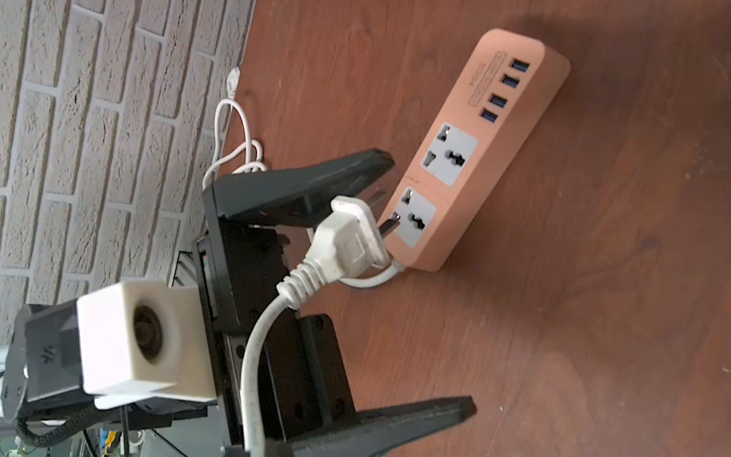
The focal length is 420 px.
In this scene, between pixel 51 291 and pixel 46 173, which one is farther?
pixel 51 291

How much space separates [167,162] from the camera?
64.6 centimetres

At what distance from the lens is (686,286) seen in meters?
0.26

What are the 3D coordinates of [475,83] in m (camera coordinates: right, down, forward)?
(0.068, -0.090, 0.312)

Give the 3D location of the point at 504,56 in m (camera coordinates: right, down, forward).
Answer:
(0.082, -0.101, 0.300)

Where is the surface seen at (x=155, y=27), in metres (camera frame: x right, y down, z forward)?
(-0.316, -0.284, 0.586)

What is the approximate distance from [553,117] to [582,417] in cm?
17.0

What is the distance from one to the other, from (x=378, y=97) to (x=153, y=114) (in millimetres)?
395

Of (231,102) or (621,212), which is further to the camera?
(231,102)

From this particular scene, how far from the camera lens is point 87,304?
0.468 feet

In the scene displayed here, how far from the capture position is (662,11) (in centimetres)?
28.0

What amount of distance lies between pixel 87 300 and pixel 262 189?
95 mm

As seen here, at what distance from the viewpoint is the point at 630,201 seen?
0.28m

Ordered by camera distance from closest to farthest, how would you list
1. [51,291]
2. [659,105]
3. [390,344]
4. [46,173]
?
[659,105]
[390,344]
[46,173]
[51,291]

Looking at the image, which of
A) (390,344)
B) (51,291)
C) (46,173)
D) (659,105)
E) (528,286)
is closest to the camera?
(659,105)

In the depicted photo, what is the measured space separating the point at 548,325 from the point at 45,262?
0.65 meters

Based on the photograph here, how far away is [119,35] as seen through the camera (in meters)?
0.55

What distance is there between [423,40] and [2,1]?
0.52 metres

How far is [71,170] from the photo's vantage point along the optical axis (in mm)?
549

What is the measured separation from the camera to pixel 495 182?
0.33m

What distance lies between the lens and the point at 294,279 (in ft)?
0.48

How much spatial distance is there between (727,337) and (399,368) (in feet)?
0.65
